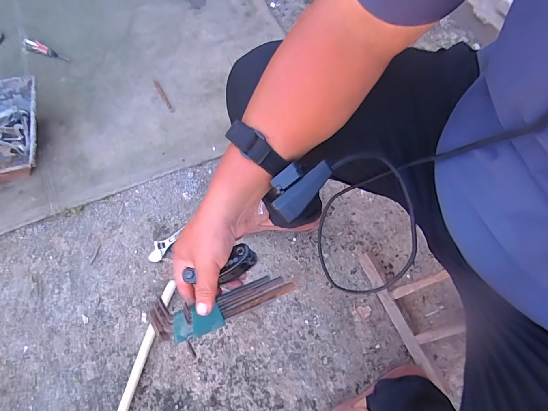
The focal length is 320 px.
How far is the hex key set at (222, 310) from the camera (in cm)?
39.0
